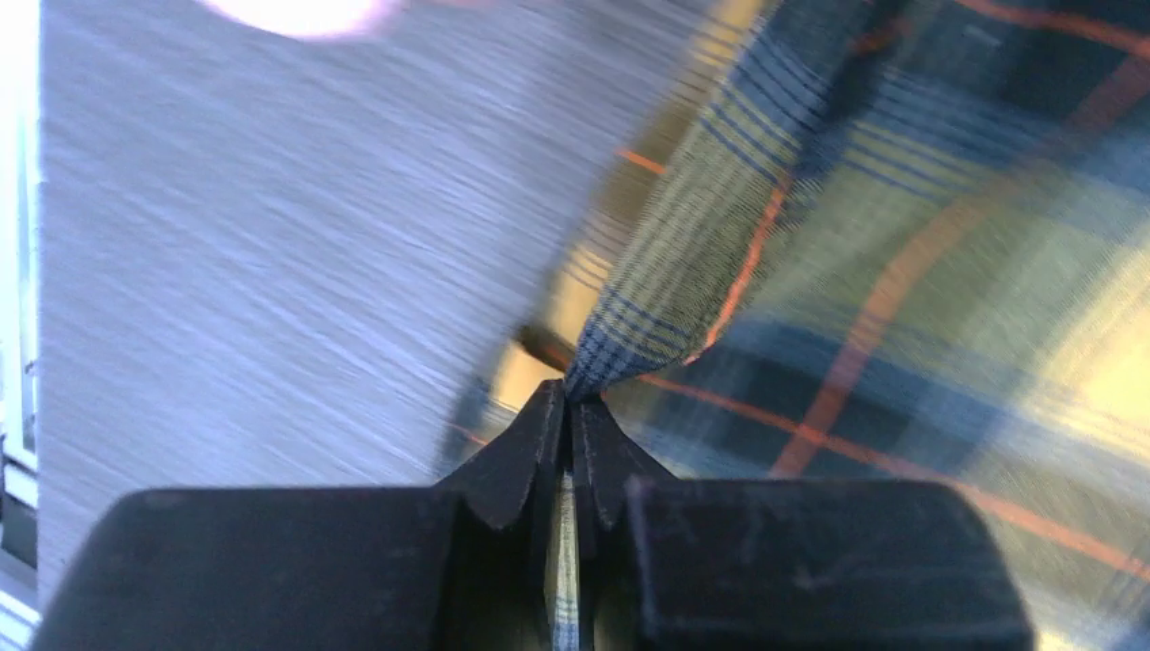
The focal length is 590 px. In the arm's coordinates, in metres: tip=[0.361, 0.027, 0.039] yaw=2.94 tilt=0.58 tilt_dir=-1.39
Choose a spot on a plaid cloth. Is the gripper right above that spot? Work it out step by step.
Plaid cloth: pixel (860, 261)
Where the gripper would land: (565, 399)
Error right in the picture ≈ 0.067 m
Error up in the picture ≈ 0.037 m
Picture right, in the arm's axes = (cos(yaw), sin(yaw)) = (cos(2.94), sin(2.94)) = (-0.980, 0.200)
Picture up, in the arm's axes = (-sin(yaw), cos(yaw)) = (-0.200, -0.980)
Move = error right × picture right + error up × picture up = 0.067 × (-0.980, 0.200) + 0.037 × (-0.200, -0.980) = (-0.073, -0.023) m
Goal = tip + move = (0.361, 0.027) + (-0.073, -0.023) = (0.288, 0.004) m
Distance to move = √((-0.073)² + (-0.023)²) = 0.077 m
Lined up (within 0.02 m)? 0.077 ≥ 0.02, so no
